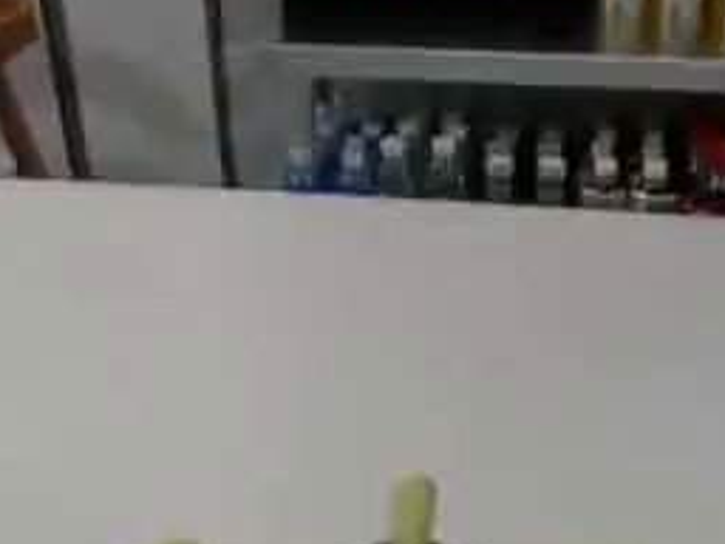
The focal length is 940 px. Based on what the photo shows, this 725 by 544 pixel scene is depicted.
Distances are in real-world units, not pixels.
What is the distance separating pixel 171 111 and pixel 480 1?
963 mm

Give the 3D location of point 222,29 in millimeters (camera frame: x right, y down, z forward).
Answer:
(-179, -307, 1251)

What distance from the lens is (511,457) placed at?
1.149 feet

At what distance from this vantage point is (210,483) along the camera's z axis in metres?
0.343

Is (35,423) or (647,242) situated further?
(647,242)

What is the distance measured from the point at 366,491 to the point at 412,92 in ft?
4.093

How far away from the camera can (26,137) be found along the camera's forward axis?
1632 mm

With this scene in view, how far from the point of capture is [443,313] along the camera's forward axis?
0.457 m

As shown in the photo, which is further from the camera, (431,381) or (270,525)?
(431,381)

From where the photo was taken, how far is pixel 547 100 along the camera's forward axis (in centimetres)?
149.2

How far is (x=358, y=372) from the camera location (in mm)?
410

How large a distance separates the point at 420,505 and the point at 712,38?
1073 mm

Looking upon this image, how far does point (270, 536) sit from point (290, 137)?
1.272 meters

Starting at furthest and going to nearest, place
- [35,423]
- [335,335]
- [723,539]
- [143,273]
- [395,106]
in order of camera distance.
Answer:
1. [395,106]
2. [143,273]
3. [335,335]
4. [35,423]
5. [723,539]

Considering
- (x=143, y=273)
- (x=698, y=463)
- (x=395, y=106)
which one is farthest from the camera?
(x=395, y=106)

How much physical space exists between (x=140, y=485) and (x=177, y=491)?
15 millimetres

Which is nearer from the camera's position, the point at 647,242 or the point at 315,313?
the point at 315,313

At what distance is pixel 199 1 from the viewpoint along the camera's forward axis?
6.392 ft

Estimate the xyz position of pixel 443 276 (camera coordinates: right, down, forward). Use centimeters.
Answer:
(4.3, 0.3, 49.3)

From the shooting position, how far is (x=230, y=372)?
414 millimetres

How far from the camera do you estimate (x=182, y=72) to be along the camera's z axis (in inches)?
79.54

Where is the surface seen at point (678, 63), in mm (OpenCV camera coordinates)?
(395, -257, 1192)
